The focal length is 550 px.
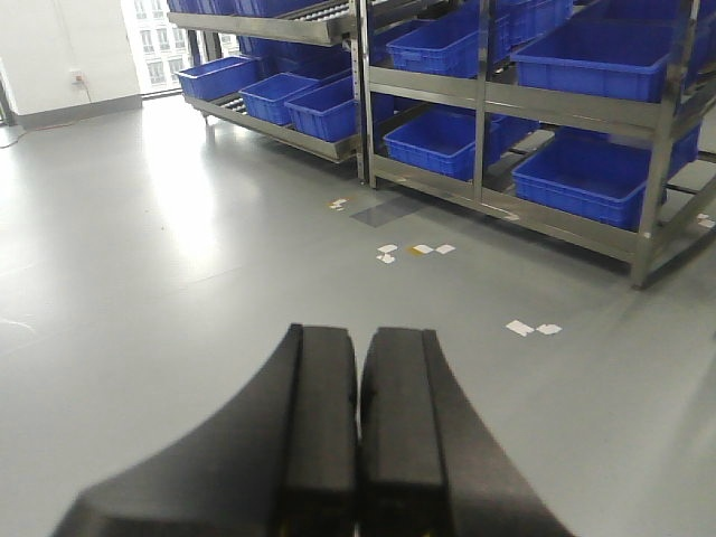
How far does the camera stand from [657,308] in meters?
1.605

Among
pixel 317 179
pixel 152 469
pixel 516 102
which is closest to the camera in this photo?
pixel 152 469

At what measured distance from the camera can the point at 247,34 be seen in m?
2.796

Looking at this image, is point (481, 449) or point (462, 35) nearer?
point (481, 449)

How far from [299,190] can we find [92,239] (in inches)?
36.09

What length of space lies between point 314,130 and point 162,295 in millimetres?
1131

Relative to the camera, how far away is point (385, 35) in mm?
2414

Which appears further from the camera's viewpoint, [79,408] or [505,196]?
[505,196]

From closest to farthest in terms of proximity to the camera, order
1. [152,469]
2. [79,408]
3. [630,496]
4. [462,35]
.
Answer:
[152,469] → [630,496] → [79,408] → [462,35]

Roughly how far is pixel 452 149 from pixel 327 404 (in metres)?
2.405

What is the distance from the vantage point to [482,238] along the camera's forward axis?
205.4 cm

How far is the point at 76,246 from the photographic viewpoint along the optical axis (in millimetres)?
2215

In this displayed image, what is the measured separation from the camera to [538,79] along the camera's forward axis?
5.637 feet

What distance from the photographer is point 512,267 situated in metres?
1.860

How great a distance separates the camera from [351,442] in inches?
3.46

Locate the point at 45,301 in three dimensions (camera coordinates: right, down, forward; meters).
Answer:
(-0.987, 0.195, 1.855)

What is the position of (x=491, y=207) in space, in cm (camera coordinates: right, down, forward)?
(55.2, -13.1, 201.6)

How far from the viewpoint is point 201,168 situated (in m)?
2.982

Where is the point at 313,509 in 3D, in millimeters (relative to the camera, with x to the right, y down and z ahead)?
(-4, 37, 77)

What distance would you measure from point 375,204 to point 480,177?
1.775 ft

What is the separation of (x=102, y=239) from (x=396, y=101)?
1.468 metres

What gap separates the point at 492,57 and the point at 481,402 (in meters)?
1.152
